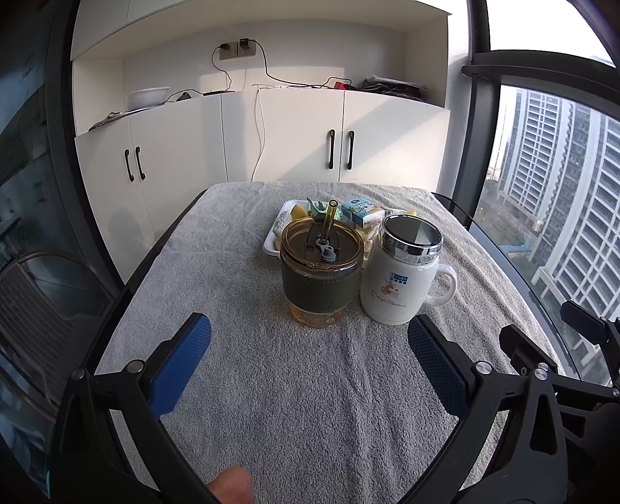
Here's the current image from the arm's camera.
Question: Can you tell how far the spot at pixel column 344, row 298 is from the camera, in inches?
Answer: 9.8 inches.

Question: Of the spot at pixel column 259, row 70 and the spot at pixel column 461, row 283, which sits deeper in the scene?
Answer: The spot at pixel column 259, row 70.

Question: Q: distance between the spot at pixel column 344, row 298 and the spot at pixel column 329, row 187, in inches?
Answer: 18.4 inches.

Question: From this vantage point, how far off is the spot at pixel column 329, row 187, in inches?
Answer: 25.9 inches.

